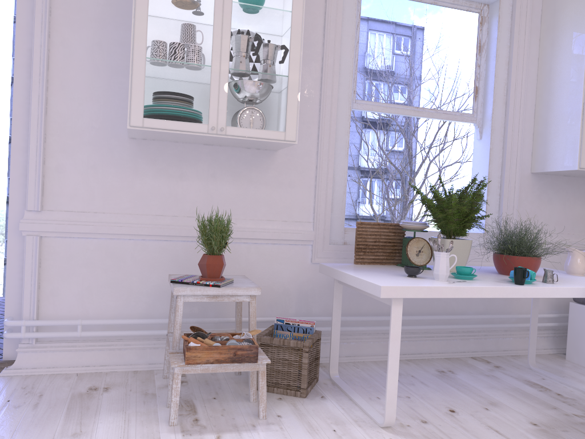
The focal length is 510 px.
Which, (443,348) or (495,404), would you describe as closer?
(495,404)

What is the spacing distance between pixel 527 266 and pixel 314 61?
164cm

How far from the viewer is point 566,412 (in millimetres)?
2435

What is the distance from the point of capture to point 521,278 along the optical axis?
89.9 inches

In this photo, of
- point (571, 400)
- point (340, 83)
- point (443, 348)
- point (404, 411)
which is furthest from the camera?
point (443, 348)

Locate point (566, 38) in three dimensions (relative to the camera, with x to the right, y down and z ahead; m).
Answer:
(1.74, -1.15, 3.22)

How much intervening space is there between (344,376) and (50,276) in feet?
5.39

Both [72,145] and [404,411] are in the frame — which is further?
[72,145]

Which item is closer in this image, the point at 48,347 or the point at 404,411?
the point at 404,411

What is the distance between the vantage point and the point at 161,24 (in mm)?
2346

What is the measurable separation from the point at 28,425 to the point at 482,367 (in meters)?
2.46

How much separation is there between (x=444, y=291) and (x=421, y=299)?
1.16 m

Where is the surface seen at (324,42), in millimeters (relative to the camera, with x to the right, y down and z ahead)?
(190, -1042, 2977)

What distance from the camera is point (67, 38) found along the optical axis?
2.59m

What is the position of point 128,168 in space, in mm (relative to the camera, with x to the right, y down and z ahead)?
(-875, -273, 2708)

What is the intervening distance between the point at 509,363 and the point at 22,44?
3344 millimetres

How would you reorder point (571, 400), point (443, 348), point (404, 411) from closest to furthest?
point (404, 411), point (571, 400), point (443, 348)

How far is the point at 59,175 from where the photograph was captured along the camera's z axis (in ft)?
8.57

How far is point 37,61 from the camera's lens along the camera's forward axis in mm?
2542

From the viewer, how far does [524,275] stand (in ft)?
7.50

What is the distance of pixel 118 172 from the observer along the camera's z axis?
2.69 meters

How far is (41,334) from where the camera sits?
2.56 meters

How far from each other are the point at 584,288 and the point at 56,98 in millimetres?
2742
